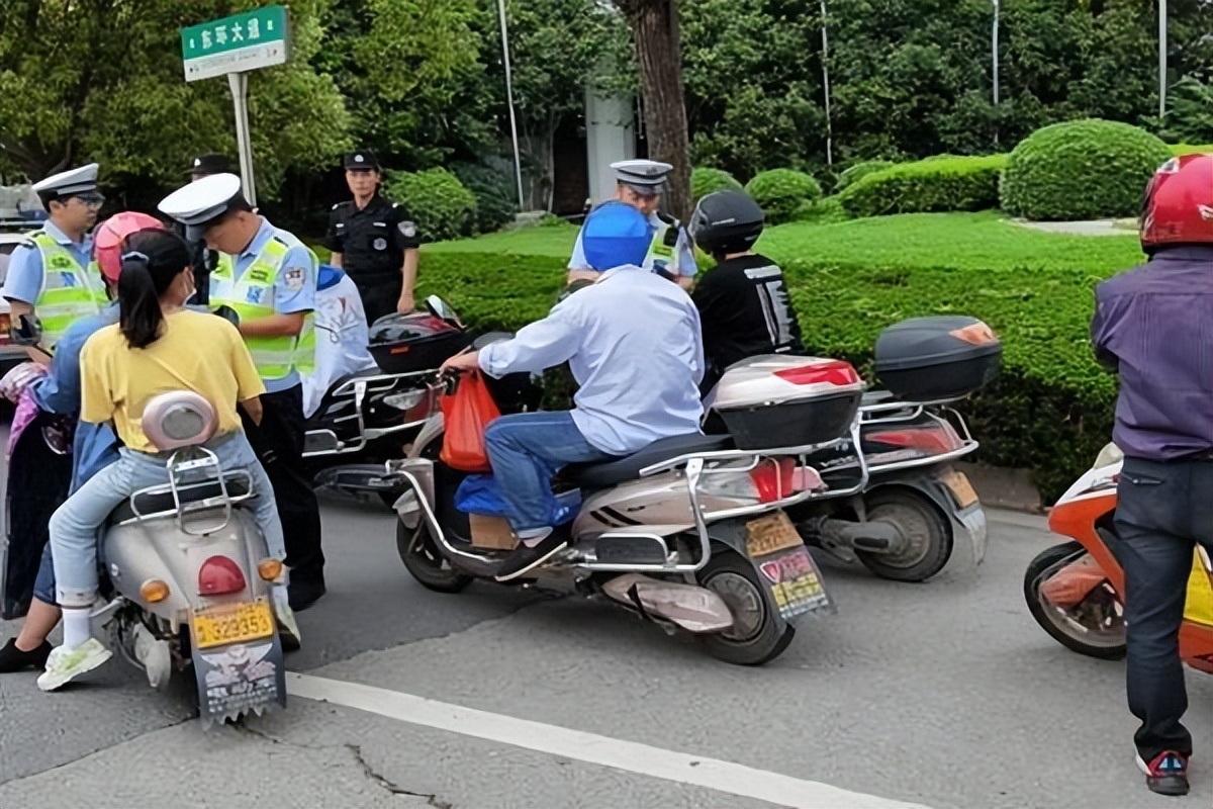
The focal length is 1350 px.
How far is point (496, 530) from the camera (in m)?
5.297
